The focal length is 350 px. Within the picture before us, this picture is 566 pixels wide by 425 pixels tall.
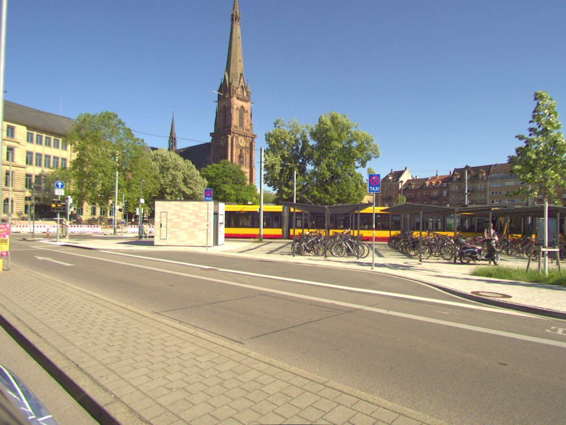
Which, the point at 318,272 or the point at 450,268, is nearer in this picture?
the point at 318,272

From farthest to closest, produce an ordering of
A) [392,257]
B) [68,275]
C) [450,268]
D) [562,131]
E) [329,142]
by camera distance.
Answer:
[329,142]
[392,257]
[450,268]
[562,131]
[68,275]

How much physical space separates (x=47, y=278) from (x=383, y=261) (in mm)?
12390

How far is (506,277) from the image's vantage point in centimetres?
1070

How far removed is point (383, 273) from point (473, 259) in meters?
6.27

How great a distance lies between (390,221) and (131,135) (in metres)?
56.1

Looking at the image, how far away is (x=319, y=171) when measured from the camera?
188 ft

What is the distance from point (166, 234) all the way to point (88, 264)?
30.6 feet

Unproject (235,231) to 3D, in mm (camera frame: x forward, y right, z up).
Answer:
(33571, -4451, -1728)

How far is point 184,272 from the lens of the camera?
36.9ft

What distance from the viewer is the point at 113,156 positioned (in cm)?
6829

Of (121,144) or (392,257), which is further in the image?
(121,144)

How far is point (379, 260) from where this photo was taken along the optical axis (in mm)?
15930

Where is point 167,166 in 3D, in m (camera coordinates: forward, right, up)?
(73.17, -23.61, 9.16)

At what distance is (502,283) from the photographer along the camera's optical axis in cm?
943

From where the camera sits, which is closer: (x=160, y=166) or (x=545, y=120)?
(x=545, y=120)

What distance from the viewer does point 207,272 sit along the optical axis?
1155cm

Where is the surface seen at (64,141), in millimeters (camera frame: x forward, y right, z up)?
(64415, -38893, 12295)

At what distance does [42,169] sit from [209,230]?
223 ft

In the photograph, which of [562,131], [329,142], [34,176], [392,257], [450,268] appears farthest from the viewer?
[34,176]

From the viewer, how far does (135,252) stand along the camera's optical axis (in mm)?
19168

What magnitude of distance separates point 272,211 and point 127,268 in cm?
2152

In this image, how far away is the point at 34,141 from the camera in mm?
71483
